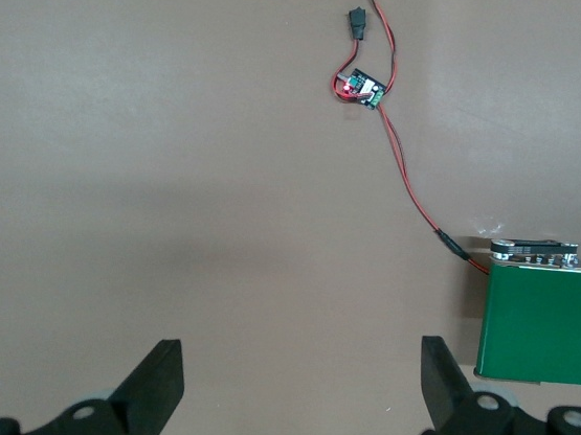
**Is the small circuit board located at x=363, y=88 at a distance of less than 0.9 m from the tips of the gripper fingers?**
Yes.

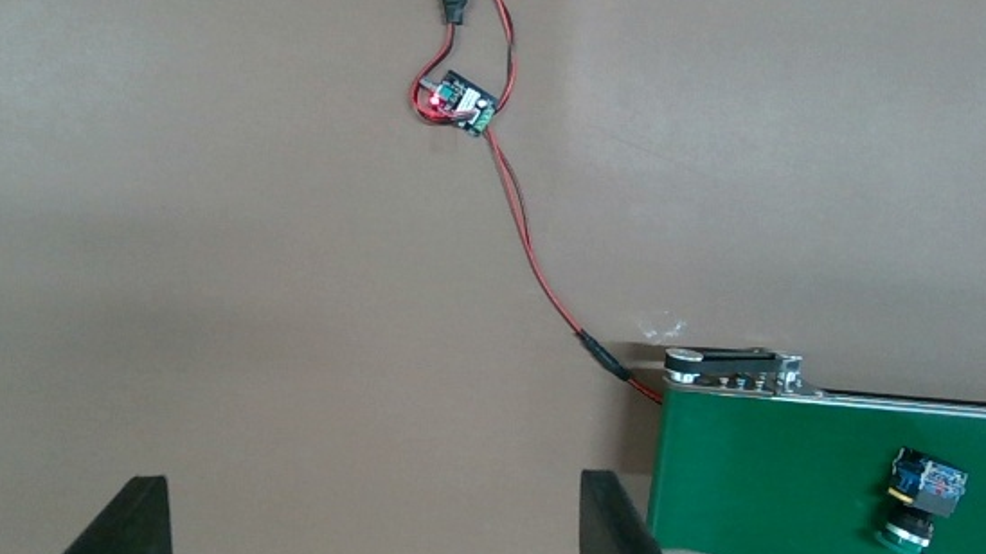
**Is the small circuit board located at x=459, y=101 at a distance of less than 0.9 m from the tips of the gripper fingers?**
Yes.

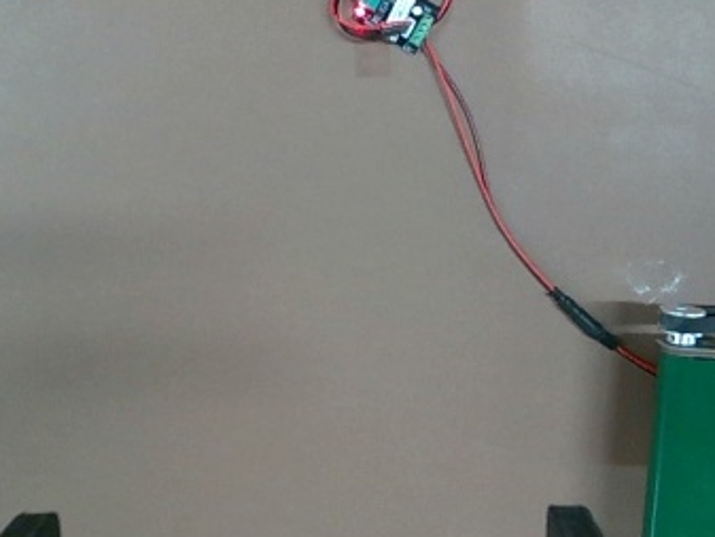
**Is the small circuit board located at x=391, y=18 at a distance of less than 0.7 m from the tips of the gripper fingers?**
Yes.

